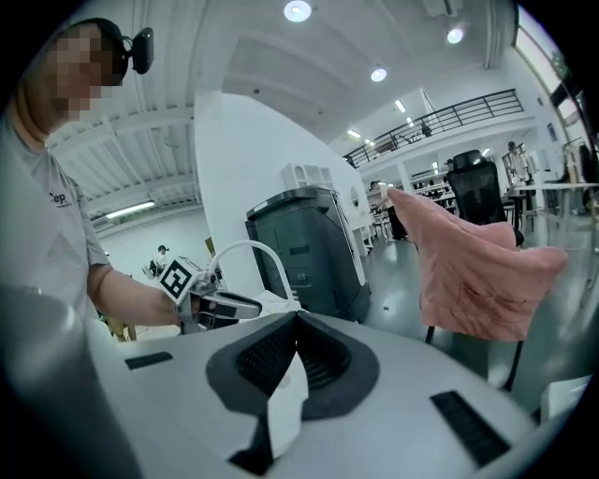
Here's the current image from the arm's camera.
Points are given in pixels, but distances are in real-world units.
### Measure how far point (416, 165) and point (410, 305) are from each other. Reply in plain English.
5.41m

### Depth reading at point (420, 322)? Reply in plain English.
0.72m from the camera.

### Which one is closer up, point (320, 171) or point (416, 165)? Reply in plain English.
Closer: point (320, 171)

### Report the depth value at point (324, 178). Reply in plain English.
I'd say 2.49m.

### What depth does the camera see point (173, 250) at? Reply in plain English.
Somewhere near 2.91m.

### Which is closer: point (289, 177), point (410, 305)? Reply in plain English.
Point (410, 305) is nearer.

